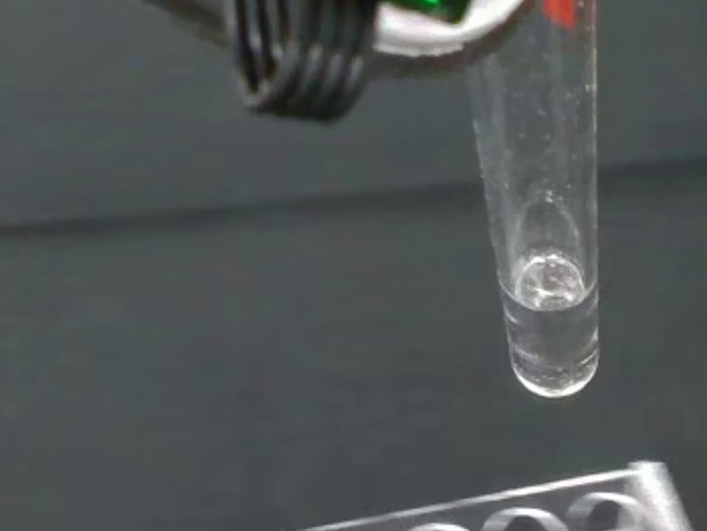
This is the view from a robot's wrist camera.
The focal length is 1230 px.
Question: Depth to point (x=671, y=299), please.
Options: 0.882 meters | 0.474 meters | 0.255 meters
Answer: 0.474 meters

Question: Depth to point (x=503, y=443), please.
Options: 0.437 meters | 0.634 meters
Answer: 0.437 meters

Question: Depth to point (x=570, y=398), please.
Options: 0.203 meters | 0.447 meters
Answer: 0.447 meters

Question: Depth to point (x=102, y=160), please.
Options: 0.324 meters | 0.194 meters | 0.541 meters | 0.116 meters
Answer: 0.541 meters

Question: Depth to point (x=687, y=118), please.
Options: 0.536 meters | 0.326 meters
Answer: 0.536 meters

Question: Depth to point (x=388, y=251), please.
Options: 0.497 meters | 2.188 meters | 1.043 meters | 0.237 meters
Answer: 0.497 meters

